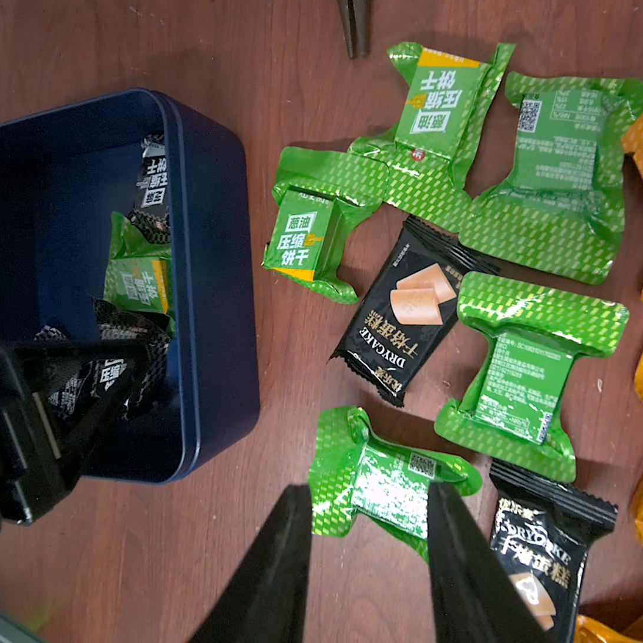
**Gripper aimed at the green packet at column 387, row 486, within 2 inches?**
no

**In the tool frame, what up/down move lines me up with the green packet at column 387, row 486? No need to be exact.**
down: 3 inches

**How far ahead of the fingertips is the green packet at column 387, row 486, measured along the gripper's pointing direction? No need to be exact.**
3 inches

